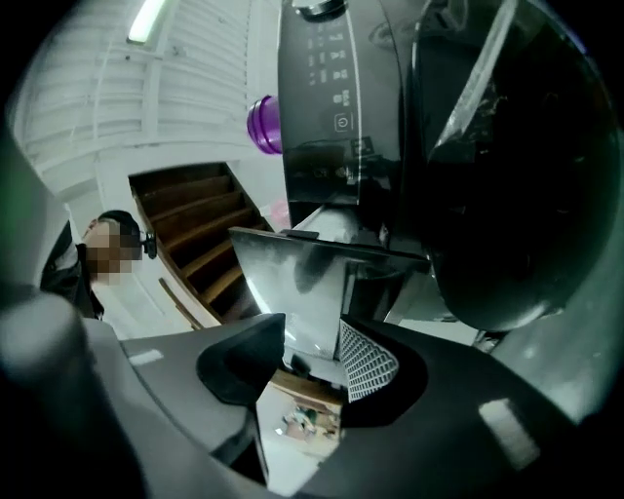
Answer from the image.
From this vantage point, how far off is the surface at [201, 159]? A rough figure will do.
122 centimeters
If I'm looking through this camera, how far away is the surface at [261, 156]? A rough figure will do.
159 centimeters
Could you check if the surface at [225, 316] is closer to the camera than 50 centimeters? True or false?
false
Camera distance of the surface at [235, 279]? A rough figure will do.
127 centimeters
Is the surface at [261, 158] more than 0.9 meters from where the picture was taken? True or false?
true
